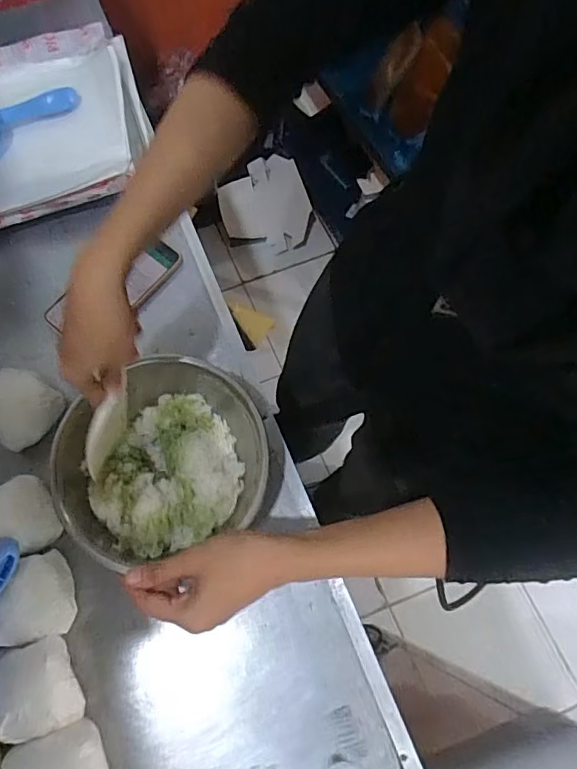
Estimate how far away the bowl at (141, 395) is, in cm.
48.6
